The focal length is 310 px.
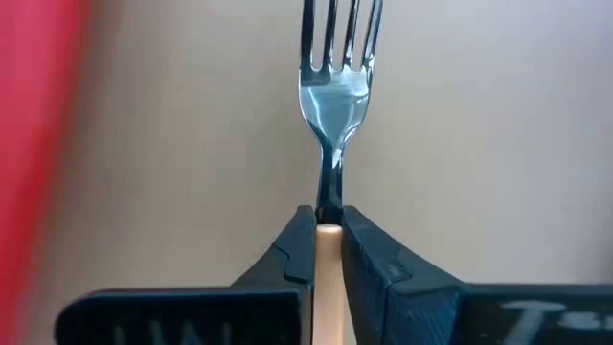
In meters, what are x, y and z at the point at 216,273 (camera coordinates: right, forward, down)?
(-0.051, 0.177, 0.057)

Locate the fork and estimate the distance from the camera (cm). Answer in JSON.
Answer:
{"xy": [334, 86], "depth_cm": 10.7}

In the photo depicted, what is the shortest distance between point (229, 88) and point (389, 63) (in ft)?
0.320

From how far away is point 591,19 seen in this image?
0.229m

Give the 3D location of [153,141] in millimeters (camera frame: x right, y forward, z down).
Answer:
(-73, 150, -15)

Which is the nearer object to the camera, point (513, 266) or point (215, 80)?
point (215, 80)

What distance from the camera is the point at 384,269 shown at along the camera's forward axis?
2.53 inches

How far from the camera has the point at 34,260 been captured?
126 mm

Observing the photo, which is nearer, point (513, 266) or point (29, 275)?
point (29, 275)

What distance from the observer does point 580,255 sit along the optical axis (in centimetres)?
26.7

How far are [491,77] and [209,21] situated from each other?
0.188 metres

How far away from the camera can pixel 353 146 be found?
0.630ft

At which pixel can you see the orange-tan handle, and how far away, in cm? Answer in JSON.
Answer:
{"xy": [327, 251], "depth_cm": 8.8}

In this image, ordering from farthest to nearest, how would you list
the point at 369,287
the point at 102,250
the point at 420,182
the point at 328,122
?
1. the point at 420,182
2. the point at 102,250
3. the point at 328,122
4. the point at 369,287

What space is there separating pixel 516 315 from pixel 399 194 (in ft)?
0.582

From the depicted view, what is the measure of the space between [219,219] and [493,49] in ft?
0.696

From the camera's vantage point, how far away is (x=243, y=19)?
0.160 metres

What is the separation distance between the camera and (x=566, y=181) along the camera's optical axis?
250mm

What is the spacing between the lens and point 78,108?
125 millimetres
